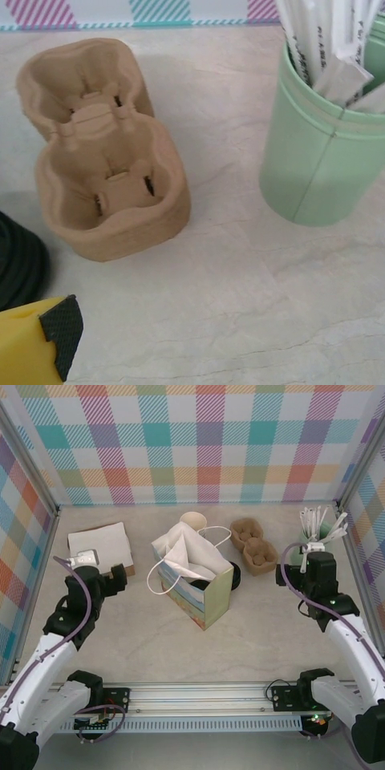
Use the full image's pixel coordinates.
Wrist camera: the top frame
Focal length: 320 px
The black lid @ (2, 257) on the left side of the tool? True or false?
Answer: True
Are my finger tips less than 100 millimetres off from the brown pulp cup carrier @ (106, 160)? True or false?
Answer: False
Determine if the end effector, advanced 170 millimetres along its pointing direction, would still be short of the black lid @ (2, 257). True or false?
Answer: False
